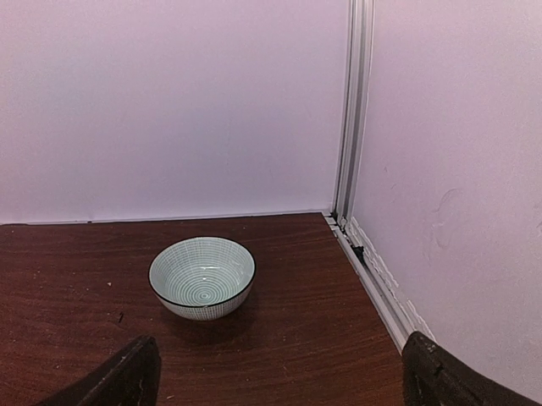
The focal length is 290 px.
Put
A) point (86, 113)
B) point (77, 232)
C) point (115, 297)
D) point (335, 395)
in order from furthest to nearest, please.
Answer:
point (77, 232) → point (86, 113) → point (115, 297) → point (335, 395)

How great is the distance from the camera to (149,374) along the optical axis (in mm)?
82

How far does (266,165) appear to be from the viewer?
487mm

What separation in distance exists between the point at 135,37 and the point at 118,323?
15.91 inches

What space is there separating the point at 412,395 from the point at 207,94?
44.4 cm

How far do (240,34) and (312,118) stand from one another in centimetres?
18.2

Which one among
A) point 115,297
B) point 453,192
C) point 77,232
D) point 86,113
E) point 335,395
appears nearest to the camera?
point 335,395

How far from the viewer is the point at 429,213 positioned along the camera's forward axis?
30.6 cm

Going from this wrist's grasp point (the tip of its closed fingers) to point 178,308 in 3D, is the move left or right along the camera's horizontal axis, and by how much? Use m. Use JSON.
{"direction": "left", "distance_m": 0.090}

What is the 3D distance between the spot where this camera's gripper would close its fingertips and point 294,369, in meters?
0.181

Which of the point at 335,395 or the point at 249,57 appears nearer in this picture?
the point at 335,395

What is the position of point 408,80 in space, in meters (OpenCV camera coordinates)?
(0.171, -0.155, 0.320)

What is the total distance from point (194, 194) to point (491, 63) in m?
0.467

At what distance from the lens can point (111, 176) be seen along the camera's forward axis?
0.449 m

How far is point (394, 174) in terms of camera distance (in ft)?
1.242

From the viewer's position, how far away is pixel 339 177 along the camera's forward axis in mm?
507

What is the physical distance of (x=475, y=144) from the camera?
0.744 feet

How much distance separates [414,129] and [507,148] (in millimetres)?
144

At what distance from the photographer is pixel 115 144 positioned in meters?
0.428

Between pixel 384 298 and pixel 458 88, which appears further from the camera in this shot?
pixel 384 298

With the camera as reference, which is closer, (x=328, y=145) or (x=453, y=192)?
(x=453, y=192)

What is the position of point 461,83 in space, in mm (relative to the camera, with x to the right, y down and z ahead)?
(188, -120, 232)

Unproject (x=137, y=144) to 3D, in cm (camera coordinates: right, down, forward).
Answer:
(-22.9, -9.5, 43.5)

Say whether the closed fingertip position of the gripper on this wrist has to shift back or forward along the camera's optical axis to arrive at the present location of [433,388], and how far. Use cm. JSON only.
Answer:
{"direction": "back", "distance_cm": 2.4}

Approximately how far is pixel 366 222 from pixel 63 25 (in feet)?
2.027

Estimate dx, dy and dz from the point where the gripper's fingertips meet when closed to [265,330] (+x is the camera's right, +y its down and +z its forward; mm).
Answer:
(-12, 81, 190)

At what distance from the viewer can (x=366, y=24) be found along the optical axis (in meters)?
0.378
